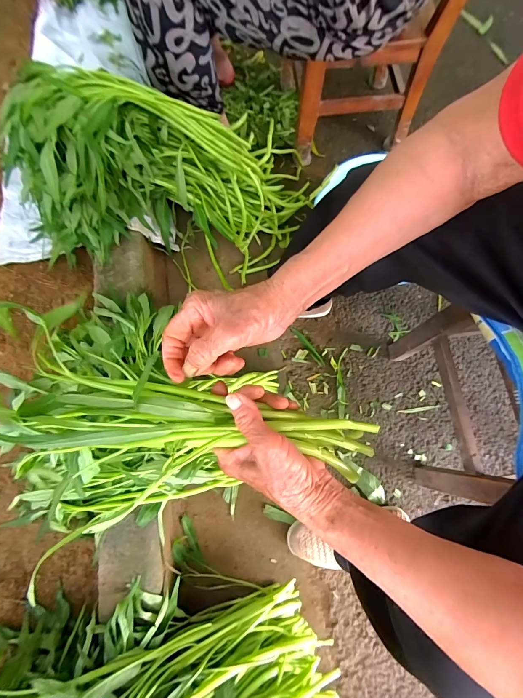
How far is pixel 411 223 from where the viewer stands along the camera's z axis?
0.26 metres

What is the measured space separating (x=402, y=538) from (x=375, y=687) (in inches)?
23.82

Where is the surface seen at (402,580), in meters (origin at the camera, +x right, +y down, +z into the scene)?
(0.093, 0.150, 0.210)

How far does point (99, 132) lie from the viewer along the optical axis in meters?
0.55

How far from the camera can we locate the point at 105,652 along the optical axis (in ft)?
1.55

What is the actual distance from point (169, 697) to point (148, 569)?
0.15 m

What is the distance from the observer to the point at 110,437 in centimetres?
27.4

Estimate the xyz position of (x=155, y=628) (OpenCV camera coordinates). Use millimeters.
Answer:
(-153, 407, 495)

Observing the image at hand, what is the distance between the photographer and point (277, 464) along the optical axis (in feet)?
0.81

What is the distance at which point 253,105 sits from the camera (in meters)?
0.90

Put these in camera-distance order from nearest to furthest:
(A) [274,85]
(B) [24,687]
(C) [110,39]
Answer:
(B) [24,687] → (C) [110,39] → (A) [274,85]

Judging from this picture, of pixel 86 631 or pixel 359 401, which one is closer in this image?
pixel 86 631

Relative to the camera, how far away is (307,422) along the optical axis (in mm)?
283

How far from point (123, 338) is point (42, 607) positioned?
1.554ft

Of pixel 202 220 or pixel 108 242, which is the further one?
pixel 202 220

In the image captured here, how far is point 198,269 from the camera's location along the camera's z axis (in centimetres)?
79.6

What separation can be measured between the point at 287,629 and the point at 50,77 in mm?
979

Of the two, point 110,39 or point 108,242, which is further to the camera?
point 110,39

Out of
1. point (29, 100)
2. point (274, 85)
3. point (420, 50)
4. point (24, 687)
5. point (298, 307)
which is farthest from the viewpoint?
point (274, 85)

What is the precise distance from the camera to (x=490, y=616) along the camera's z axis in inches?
7.44

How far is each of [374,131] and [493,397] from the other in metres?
0.79

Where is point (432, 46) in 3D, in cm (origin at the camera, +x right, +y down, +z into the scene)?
(34.3, -60.5, 61.1)

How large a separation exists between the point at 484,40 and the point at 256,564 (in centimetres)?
172.3
